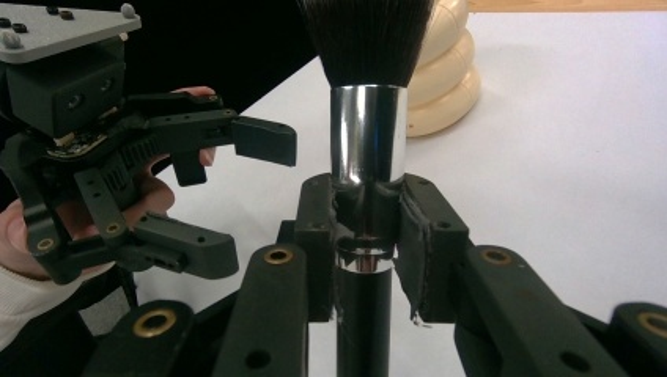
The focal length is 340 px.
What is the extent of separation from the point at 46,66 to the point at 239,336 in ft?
0.533

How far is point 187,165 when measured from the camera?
209 millimetres

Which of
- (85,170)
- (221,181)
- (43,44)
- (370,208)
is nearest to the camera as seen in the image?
(370,208)

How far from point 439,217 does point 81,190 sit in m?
0.153

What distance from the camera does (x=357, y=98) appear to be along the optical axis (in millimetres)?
83

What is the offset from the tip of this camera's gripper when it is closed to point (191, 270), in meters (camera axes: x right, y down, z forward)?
(-0.067, 0.027, 0.026)

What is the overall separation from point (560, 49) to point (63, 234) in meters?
0.386

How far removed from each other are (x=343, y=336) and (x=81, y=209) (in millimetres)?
151

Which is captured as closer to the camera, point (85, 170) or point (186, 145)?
point (85, 170)

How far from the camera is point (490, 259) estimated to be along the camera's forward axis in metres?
0.068

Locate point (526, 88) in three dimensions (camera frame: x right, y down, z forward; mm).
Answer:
(165, -85, 291)

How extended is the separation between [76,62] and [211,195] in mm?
248

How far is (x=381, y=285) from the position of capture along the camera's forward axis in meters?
0.089

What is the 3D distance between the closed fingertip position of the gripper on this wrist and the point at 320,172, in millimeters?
227

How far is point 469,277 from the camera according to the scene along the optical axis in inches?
2.63

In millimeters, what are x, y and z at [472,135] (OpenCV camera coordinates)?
(115, -43, 280)

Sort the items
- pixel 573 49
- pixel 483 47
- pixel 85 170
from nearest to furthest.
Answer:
1. pixel 85 170
2. pixel 573 49
3. pixel 483 47

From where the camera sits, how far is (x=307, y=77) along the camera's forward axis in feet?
1.646

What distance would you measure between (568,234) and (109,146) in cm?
25.3

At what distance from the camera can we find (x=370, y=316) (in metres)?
0.088

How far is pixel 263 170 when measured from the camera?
381 millimetres

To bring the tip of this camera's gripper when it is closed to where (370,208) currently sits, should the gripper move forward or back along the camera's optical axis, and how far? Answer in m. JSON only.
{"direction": "back", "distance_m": 0.028}

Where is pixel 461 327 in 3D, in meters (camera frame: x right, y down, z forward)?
(0.027, 0.029, 0.071)

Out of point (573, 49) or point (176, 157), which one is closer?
point (176, 157)

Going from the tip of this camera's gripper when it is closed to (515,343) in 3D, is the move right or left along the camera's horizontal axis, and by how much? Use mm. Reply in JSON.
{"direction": "right", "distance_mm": 17}

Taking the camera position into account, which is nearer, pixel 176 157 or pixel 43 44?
pixel 43 44

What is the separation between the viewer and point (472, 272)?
0.216 ft
